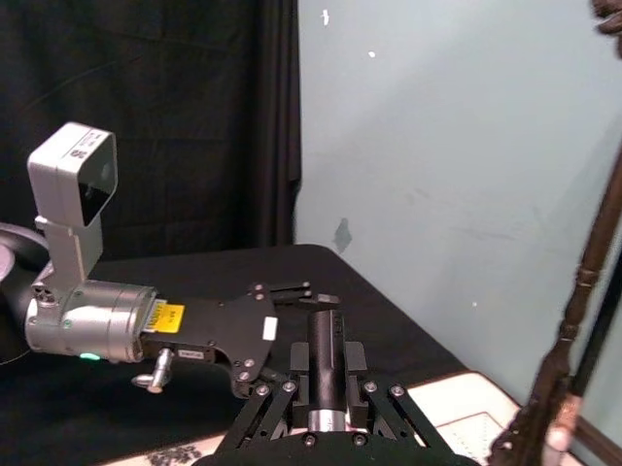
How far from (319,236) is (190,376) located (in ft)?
1.57

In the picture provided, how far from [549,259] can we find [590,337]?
6.33 inches

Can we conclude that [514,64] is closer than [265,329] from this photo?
No

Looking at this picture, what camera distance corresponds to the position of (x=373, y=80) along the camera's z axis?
601 mm

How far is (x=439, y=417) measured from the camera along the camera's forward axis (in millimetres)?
382

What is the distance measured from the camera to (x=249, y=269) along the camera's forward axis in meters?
0.69

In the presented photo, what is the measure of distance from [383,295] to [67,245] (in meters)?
0.49

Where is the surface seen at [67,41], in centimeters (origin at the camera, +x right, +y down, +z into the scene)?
(-42.0, -33.5, 66.0)

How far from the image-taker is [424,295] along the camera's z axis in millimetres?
542

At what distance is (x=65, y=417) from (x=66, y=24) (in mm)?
639

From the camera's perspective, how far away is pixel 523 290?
0.40m

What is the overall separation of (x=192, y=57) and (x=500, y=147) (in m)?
0.63

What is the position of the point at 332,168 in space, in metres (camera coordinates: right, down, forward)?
(0.048, -0.128, 0.758)

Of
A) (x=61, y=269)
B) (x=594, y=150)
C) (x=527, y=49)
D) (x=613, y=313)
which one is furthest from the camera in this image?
(x=527, y=49)

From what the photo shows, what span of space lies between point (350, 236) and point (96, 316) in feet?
1.69

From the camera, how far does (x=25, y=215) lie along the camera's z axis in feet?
2.33

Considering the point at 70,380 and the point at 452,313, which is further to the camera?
the point at 452,313

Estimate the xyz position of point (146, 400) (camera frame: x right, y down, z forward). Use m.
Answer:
(-0.164, 0.170, 0.384)

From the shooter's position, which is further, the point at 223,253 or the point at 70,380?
the point at 223,253

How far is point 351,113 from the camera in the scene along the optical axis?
0.67 m

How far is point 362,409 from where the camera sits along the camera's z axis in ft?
0.43

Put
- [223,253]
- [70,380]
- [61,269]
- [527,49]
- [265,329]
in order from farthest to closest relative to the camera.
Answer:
1. [223,253]
2. [70,380]
3. [527,49]
4. [265,329]
5. [61,269]

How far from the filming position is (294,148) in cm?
88.9
